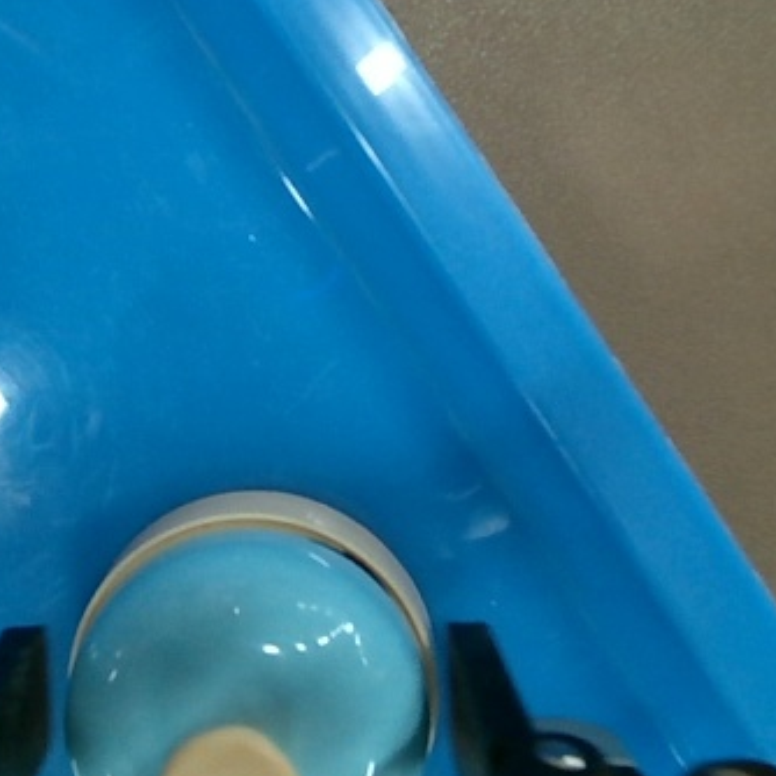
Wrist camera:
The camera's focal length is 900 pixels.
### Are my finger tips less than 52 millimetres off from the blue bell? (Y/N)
Y

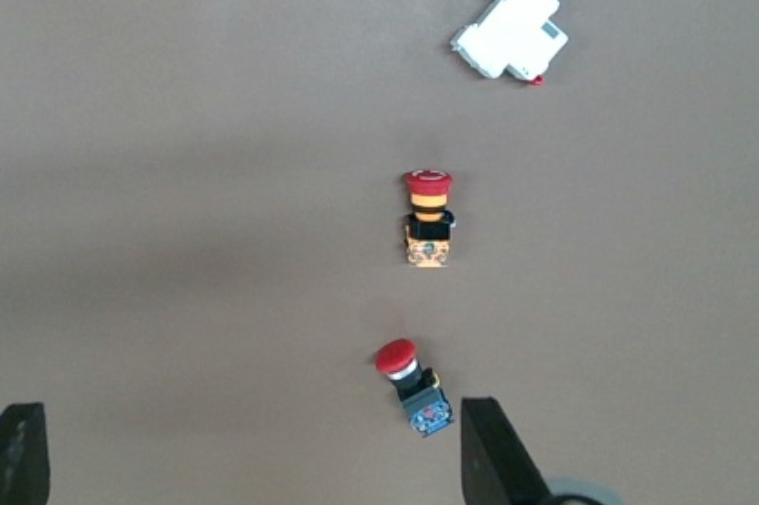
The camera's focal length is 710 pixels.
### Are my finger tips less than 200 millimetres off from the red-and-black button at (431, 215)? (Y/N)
N

